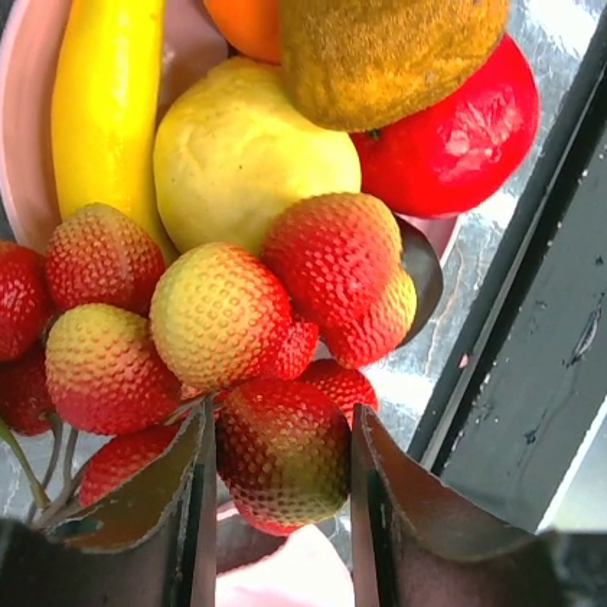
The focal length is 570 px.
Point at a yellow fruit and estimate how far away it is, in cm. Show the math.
Position in the image: (108, 71)
Edge pixels: (52, 135), (153, 130)
Size in the image = √((153 − 52)² + (135 − 130)²) = 101 px
Actual size ≈ 3.3 cm
Distance from the camera = focal length × actual size / size in the image = 570 × 3.3 / 101 = 18.6 cm
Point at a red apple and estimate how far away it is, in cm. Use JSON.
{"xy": [439, 162], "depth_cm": 20.2}
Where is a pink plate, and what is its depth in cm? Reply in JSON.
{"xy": [32, 39], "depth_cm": 18.2}
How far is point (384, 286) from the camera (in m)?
0.16
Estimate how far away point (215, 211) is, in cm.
18.1
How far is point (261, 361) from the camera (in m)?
0.15
